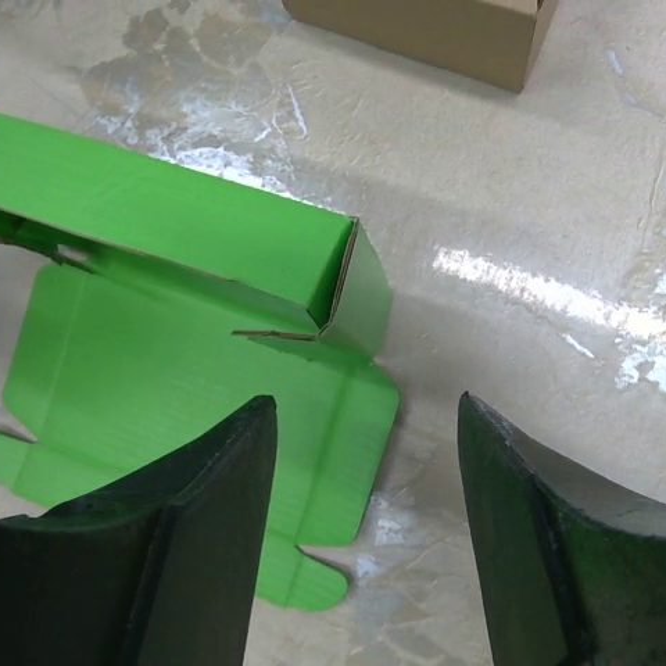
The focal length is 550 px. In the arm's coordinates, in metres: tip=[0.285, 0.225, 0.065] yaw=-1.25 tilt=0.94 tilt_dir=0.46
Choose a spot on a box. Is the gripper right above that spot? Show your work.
Box: at (487, 40)
Spot straight below the gripper: (391, 397)
Offset right in the image ≈ 0.034 m
Offset up in the image ≈ 0.109 m
Image right, in the arm's axes = (cos(yaw), sin(yaw)) = (cos(-1.25), sin(-1.25)) = (0.315, -0.949)
Image up, in the arm's axes = (-sin(yaw), cos(yaw)) = (0.949, 0.315)
Move = offset right × image right + offset up × image up = 0.034 × (0.315, -0.949) + 0.109 × (0.949, 0.315) = (0.114, 0.002) m
Goal = tip + move = (0.285, 0.225) + (0.114, 0.002) = (0.399, 0.227) m
Distance to move = √(0.114² + 0.002²) = 0.114 m
Lined up (within 0.02 m)? 0.114 ≥ 0.02, so no
